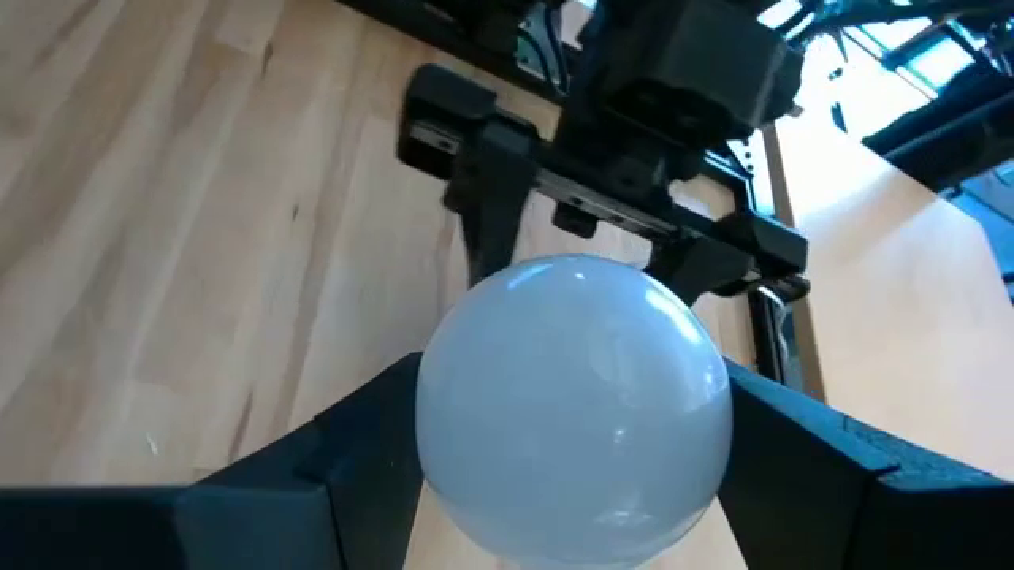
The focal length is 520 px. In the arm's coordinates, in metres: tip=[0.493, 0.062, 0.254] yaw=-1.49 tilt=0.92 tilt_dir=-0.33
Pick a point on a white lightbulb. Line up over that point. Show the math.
White lightbulb: pixel (572, 395)
Spot straight below the gripper: (565, 373)
Offset right in the picture ~ -0.015 m
Offset up in the picture ~ -0.012 m
Picture right, in the arm's axes = (cos(yaw), sin(yaw)) = (cos(-1.49), sin(-1.49)) = (0.081, -0.997)
Picture up, in the arm's axes = (-sin(yaw), cos(yaw)) = (0.997, 0.081)
Move = offset right * picture right + offset up * picture up = -0.015 * (0.081, -0.997) + (-0.012) * (0.997, 0.081) = (-0.013, 0.014) m
Goal = tip + move = (0.493, 0.062) + (-0.013, 0.014) = (0.480, 0.076) m
Length of the move = sqrt((-0.013)**2 + 0.014**2) = 0.019 m
Lined up before the move (within 0.02 m)? 0.019 < 0.02, so yes
